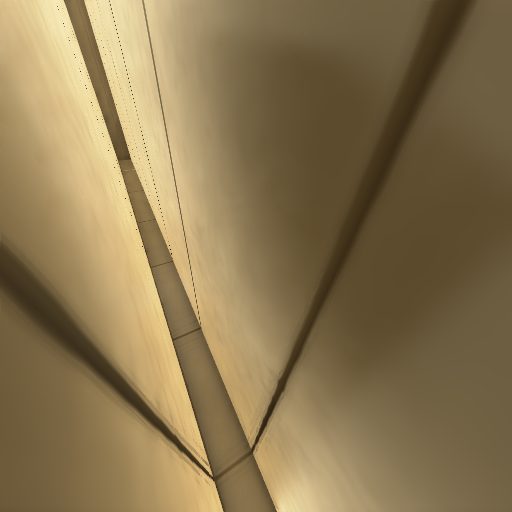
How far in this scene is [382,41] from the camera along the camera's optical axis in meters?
0.05

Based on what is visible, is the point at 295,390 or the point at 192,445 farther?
the point at 192,445

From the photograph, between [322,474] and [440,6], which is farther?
[322,474]

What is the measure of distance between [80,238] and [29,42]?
90 mm

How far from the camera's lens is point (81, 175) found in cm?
10.7

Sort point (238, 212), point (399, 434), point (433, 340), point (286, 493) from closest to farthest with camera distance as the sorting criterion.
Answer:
point (433, 340) < point (399, 434) < point (238, 212) < point (286, 493)

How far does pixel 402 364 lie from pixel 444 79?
7.7 centimetres

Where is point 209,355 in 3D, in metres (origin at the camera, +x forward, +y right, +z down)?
(0.565, -0.119, 0.255)

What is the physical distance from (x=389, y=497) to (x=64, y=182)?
0.18 metres

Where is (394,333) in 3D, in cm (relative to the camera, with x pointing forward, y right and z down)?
(7.2, 4.5, 2.5)

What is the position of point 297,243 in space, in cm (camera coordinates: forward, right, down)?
(10.4, 2.0, -0.6)

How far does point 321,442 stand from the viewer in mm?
144

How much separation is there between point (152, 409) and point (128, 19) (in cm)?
44.3

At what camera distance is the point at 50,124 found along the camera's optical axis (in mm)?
81

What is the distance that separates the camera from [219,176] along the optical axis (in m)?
0.17

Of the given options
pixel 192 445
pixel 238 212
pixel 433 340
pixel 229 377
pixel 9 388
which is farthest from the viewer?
pixel 229 377

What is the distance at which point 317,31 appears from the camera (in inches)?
2.57

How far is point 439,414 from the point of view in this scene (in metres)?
0.07

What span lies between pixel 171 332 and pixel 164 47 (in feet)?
1.93

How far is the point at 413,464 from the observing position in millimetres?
81

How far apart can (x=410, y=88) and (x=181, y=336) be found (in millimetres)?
649

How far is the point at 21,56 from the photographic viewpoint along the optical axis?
2.86 inches

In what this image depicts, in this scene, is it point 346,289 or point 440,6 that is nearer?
point 440,6
